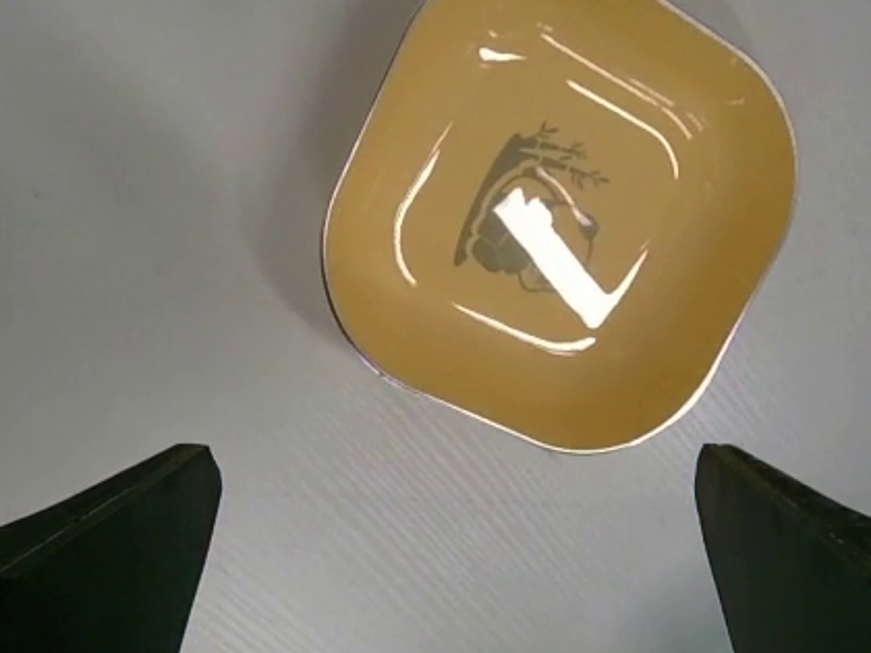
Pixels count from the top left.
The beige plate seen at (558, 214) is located 15.9 cm from the end effector's fingertips.
